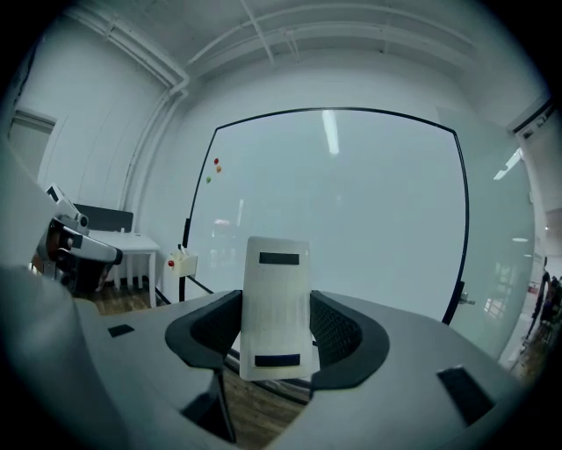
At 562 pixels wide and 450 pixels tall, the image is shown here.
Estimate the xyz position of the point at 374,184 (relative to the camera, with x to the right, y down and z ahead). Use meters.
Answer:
(0.291, -0.128, 0.347)

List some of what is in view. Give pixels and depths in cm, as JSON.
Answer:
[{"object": "white eraser", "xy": [277, 308], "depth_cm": 9.6}]

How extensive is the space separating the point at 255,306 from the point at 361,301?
0.258 feet

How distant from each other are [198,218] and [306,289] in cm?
69.6

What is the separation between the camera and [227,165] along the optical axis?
57.8 centimetres

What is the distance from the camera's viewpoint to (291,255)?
11.0 cm

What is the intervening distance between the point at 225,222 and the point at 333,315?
551mm

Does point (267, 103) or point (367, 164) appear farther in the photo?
point (267, 103)

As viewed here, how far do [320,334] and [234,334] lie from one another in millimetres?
67

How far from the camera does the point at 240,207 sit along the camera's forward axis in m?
0.522

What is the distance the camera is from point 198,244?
0.611 m

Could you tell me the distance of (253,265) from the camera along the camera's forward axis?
10.5cm

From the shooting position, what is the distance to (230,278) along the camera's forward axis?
1.678 ft

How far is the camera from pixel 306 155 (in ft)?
1.436

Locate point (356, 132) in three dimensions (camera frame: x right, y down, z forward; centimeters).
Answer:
(27.3, -33.2, 37.3)

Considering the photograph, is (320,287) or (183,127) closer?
(320,287)

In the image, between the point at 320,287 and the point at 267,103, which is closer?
the point at 320,287

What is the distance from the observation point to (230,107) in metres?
1.062
